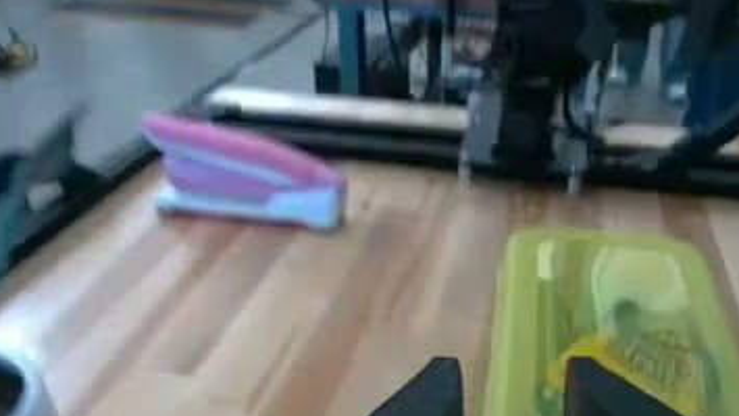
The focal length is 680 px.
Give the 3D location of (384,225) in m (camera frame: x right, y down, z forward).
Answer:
(0.014, 0.016, 0.579)

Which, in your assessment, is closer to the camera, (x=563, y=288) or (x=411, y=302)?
(x=563, y=288)

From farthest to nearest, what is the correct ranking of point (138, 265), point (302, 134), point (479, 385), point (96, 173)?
point (302, 134) > point (96, 173) > point (138, 265) > point (479, 385)

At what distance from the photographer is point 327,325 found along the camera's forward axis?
0.460 metres

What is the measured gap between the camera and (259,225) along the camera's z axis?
58.5cm

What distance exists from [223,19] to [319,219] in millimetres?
4252

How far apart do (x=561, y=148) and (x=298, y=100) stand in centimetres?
34.0

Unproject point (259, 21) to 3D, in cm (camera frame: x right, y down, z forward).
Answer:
(-67.1, -116.1, 450.9)

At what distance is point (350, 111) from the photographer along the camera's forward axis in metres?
0.797

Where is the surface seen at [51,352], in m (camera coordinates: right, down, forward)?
(-0.199, 0.093, 0.448)

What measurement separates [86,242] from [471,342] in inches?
12.74

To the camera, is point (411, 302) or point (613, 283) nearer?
point (613, 283)

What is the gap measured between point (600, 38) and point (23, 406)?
38.9cm

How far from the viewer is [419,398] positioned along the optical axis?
0.283 ft

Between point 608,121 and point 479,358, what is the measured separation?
13.49 inches

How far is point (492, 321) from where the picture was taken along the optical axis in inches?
17.83

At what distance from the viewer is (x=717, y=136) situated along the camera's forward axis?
0.627 meters

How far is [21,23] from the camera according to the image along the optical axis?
443.7 cm

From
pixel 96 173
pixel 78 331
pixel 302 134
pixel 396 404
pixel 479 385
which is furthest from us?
pixel 302 134

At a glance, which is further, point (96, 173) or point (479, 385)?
point (96, 173)

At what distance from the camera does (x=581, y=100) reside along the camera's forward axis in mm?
634

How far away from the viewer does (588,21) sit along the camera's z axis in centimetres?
44.6

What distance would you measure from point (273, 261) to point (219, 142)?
0.112 m
